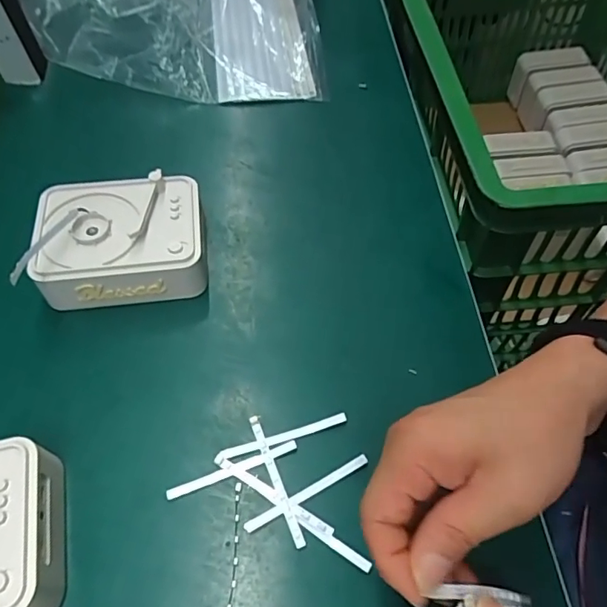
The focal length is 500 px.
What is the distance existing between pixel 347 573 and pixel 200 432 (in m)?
0.131

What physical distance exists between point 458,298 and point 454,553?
0.227m

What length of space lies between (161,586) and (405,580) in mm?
154

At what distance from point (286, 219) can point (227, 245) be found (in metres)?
0.060

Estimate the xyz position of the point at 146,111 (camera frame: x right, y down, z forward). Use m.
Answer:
(-0.168, -0.206, 0.538)

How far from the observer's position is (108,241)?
380 millimetres

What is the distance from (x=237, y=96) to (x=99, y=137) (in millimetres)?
152

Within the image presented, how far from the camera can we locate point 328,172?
488 mm

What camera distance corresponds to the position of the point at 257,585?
0.984 ft

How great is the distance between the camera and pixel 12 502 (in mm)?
282

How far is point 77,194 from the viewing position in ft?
1.328

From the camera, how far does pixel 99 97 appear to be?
0.539 m

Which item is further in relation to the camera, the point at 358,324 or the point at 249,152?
the point at 249,152

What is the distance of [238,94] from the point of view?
1.759 ft

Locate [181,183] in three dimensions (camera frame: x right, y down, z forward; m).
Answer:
(-0.101, -0.099, 0.415)

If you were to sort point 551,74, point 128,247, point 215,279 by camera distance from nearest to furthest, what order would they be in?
point 128,247
point 215,279
point 551,74

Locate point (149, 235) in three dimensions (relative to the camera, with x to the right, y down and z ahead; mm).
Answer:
(-117, -52, 381)

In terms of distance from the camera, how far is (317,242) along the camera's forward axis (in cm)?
44.7

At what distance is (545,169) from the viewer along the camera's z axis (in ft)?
2.584

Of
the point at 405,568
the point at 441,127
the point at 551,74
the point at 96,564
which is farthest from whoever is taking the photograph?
the point at 551,74

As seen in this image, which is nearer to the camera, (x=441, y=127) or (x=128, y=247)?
(x=128, y=247)

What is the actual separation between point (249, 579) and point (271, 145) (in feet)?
1.250

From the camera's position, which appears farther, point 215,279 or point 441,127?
point 441,127
